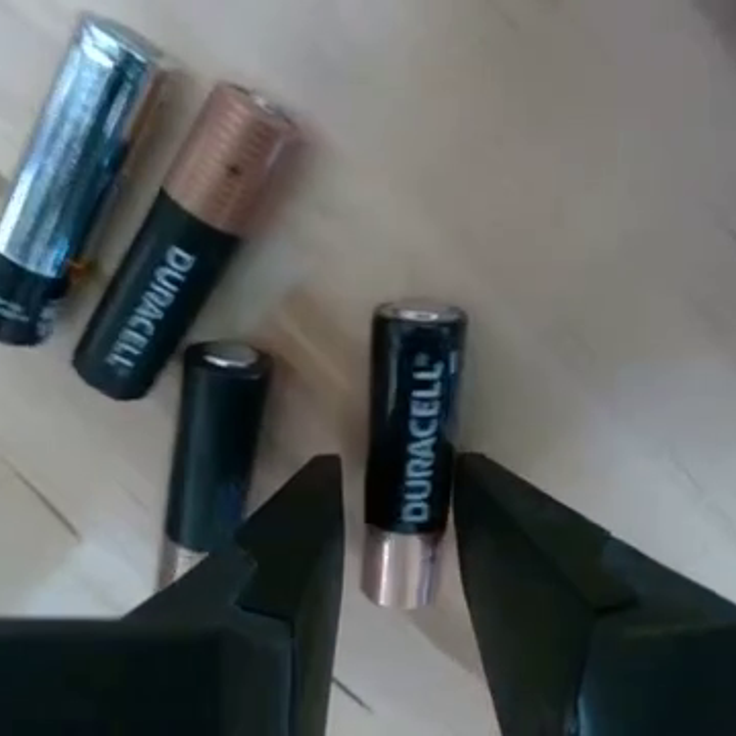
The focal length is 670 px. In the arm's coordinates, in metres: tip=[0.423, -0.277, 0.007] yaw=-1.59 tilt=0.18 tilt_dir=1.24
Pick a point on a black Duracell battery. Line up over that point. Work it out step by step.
Black Duracell battery: pixel (409, 440)
Spot straight below the gripper: (394, 486)
Gap right in the image ≈ 0.003 m
Gap up in the image ≈ 0.013 m
Image right, in the arm's axes = (cos(yaw), sin(yaw)) = (cos(-1.59), sin(-1.59)) = (-0.019, -1.000)
Image up, in the arm's axes = (-sin(yaw), cos(yaw)) = (1.000, -0.019)
Move = gap right * image right + gap up * image up = 0.003 * (-0.019, -1.000) + 0.013 * (1.000, -0.019) = (0.013, -0.003) m
Target = tip + move = (0.423, -0.277) + (0.013, -0.003) = (0.436, -0.280) m
Distance to move = sqrt(0.013^2 + (-0.003)^2) = 0.013 m
Lined up before the move (within 0.02 m)? 0.013 < 0.02, so yes
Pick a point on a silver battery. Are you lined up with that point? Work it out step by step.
Silver battery: pixel (62, 180)
Spot straight below the gripper: (394, 486)
Gap right in the image ≈ -0.044 m
Gap up in the image ≈ 0.049 m
Image right, in the arm's axes = (cos(yaw), sin(yaw)) = (cos(-1.59), sin(-1.59)) = (-0.019, -1.000)
Image up, in the arm's axes = (-sin(yaw), cos(yaw)) = (1.000, -0.019)
Move = gap right * image right + gap up * image up = -0.044 * (-0.019, -1.000) + 0.049 * (1.000, -0.019) = (0.050, 0.043) m
Target = tip + move = (0.423, -0.277) + (0.050, 0.043) = (0.473, -0.234) m
Distance to move = sqrt(0.050^2 + 0.043^2) = 0.066 m
Lined up (within 0.02 m)? 0.066 >= 0.02, so no
